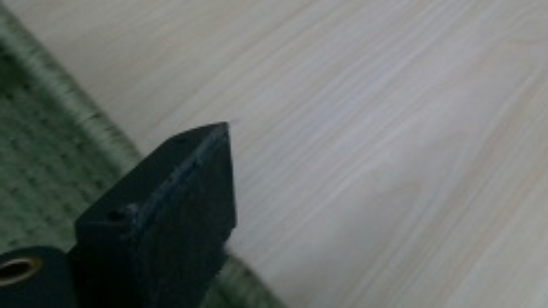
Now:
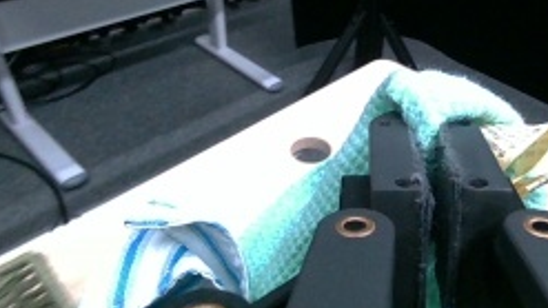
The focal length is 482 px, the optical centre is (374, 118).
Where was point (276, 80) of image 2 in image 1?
out of view
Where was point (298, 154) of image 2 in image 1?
out of view
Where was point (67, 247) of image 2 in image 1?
out of view
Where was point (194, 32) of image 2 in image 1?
out of view
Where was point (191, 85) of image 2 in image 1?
out of view
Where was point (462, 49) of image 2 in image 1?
out of view
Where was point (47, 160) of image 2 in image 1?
out of view
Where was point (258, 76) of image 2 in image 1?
out of view
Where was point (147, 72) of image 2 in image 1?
out of view
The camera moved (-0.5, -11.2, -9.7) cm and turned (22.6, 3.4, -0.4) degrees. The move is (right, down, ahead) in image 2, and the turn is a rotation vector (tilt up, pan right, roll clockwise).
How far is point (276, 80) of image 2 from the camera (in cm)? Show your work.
In image 1: out of view, so can't triangulate
Estimated depth ~ 185.5 cm
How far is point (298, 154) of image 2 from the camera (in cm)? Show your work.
In image 1: out of view, so can't triangulate
Estimated depth ~ 57.9 cm
